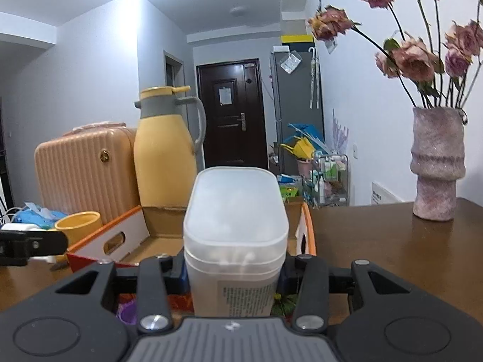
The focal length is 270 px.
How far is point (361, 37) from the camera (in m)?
1.251
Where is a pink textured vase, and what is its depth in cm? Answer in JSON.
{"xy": [437, 149], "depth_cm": 40.3}
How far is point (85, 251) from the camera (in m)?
0.344
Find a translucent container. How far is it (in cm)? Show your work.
Position in the image: (235, 223)
Edges: (183, 241), (286, 241)
Size in pixels = 286 - 183 = 103 px
Real size ≈ 3.7 cm
Distance = focal length · real size / size in pixels = 270 · 3.7 / 103 = 9.7 cm
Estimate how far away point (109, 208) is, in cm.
55.5
